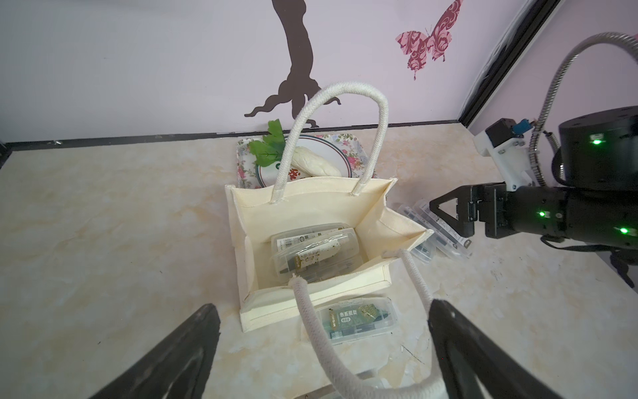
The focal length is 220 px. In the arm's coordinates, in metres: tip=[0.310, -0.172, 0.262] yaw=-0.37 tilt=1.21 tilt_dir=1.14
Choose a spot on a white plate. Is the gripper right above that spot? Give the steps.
White plate: at (324, 148)
Spot straight below the gripper: (290, 377)
Gap right in the picture ≈ 0.040 m
Gap up in the picture ≈ 0.389 m
Picture right, in the arm's axes = (cos(yaw), sin(yaw)) = (cos(-0.37), sin(-0.37)) = (0.932, -0.362)
Picture up, in the arm's axes = (-sin(yaw), cos(yaw)) = (0.362, 0.932)
Move = gap right * picture right + gap up * picture up = 0.040 * (0.932, -0.362) + 0.389 * (0.362, 0.932) = (0.178, 0.348) m
New position = tip + move = (0.310, -0.172) + (0.178, 0.348) = (0.488, 0.176) m
Distance to move = sqrt(0.178^2 + 0.348^2) = 0.391 m
Lined up (within 0.02 m)? 0.391 >= 0.02, so no
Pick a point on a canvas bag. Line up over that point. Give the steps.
Canvas bag: at (311, 201)
Spot straight below the gripper: (290, 377)
Gap right in the picture ≈ 0.007 m
Gap up in the picture ≈ 0.180 m
Picture right, in the arm's axes = (cos(yaw), sin(yaw)) = (cos(-0.37), sin(-0.37)) = (0.932, -0.362)
Picture up, in the arm's axes = (-sin(yaw), cos(yaw)) = (0.362, 0.932)
Move = gap right * picture right + gap up * picture up = 0.007 * (0.932, -0.362) + 0.180 * (0.362, 0.932) = (0.072, 0.165) m
New position = tip + move = (0.310, -0.172) + (0.072, 0.165) = (0.382, -0.007) m
Distance to move = sqrt(0.072^2 + 0.165^2) = 0.180 m
Lined up to begin with (within 0.02 m)? 0.180 >= 0.02, so no
